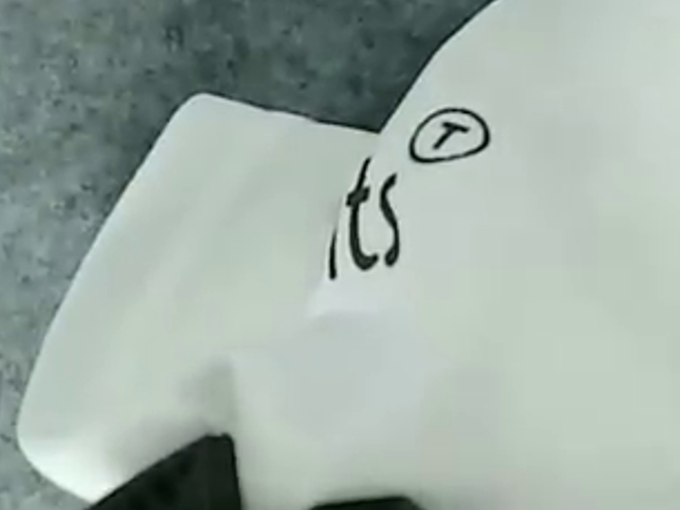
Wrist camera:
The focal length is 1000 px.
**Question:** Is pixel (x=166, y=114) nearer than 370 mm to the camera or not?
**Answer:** Yes.

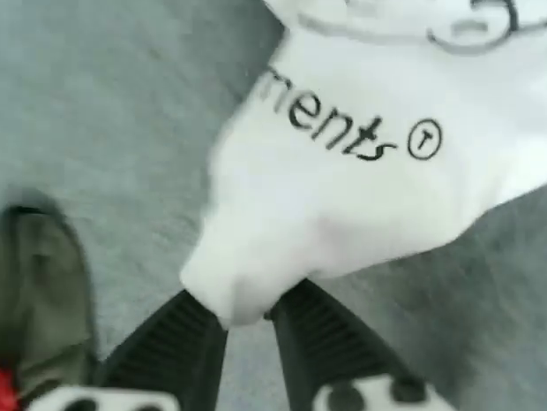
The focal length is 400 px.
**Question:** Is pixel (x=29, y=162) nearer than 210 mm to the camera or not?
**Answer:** No.

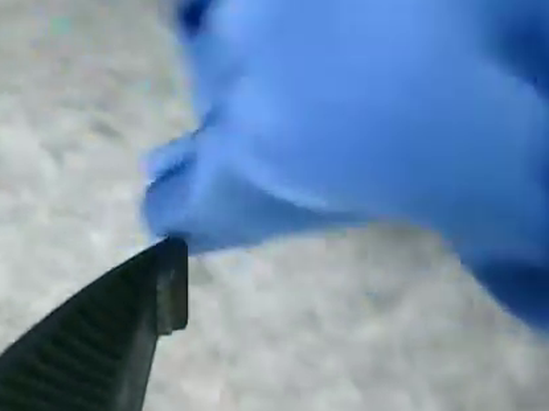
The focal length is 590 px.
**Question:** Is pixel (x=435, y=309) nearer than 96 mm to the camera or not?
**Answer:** No.

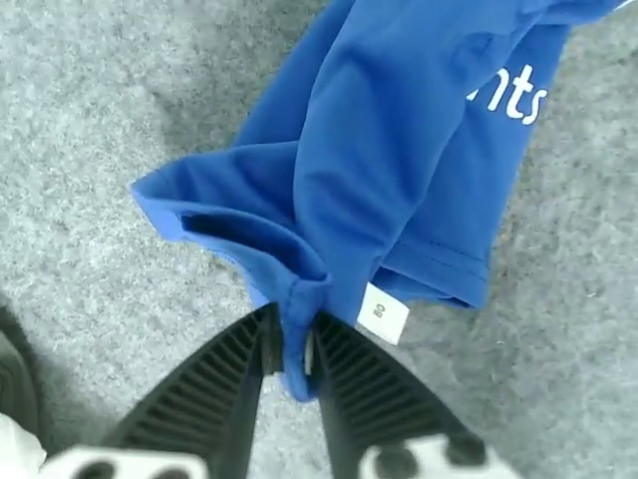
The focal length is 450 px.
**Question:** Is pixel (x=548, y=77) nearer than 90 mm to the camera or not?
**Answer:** No.

